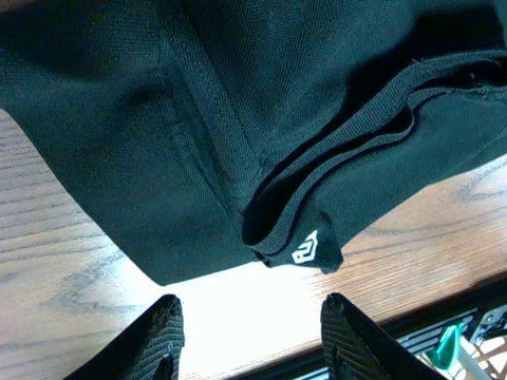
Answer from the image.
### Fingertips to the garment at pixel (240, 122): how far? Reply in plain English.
Measured from the fingertips, the garment at pixel (240, 122) is 70 millimetres away.

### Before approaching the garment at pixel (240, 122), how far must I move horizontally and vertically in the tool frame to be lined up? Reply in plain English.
To center the garment at pixel (240, 122) on the tool axis, the gripper moves 4 millimetres to the left and 37 millimetres up.

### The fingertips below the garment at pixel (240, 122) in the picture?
Yes.

